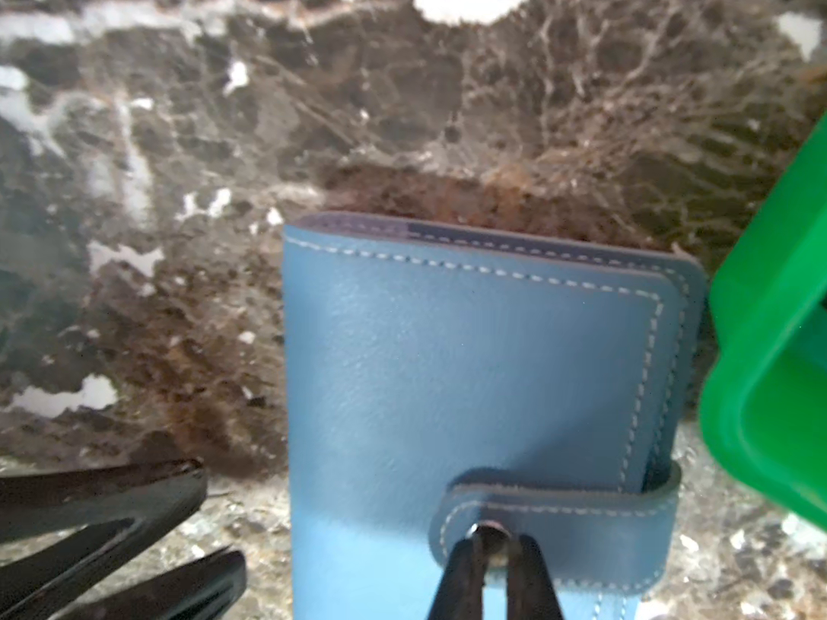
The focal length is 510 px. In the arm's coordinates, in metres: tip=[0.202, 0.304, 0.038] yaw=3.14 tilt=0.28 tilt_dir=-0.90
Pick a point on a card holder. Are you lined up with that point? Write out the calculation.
Card holder: at (493, 358)
Spot straight below the gripper: (505, 476)
Error right in the picture: about 0.001 m
Error up in the picture: about 0.035 m
Picture right, in the arm's axes = (cos(yaw), sin(yaw)) = (cos(3.14), sin(3.14)) = (-1.000, 0.002)
Picture up, in the arm's axes = (-sin(yaw), cos(yaw)) = (-0.002, -1.000)
Move = error right * picture right + error up * picture up = 0.001 * (-1.000, 0.002) + 0.035 * (-0.002, -1.000) = (-0.001, -0.035) m
New position = tip + move = (0.202, 0.304) + (-0.001, -0.035) = (0.201, 0.269) m
Length of the move = sqrt((-0.001)^2 + (-0.035)^2) = 0.035 m
Lined up (within 0.02 m)? 0.035 >= 0.02, so no
